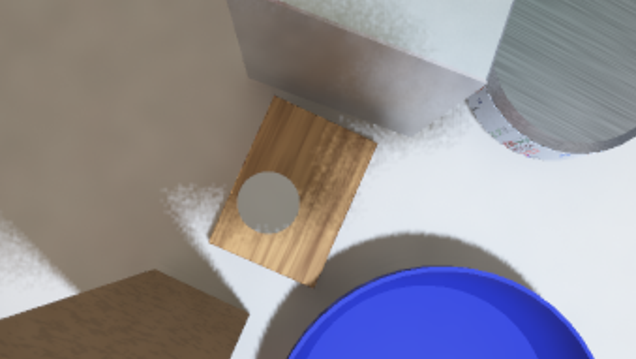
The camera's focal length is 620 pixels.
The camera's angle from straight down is 5 deg.
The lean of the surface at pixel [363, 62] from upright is 0 deg.
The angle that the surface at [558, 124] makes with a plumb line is 89 deg.
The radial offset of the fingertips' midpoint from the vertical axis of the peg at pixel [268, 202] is 4.6 cm.
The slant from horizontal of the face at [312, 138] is 0 deg.
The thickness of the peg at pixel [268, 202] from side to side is 2.2 cm.
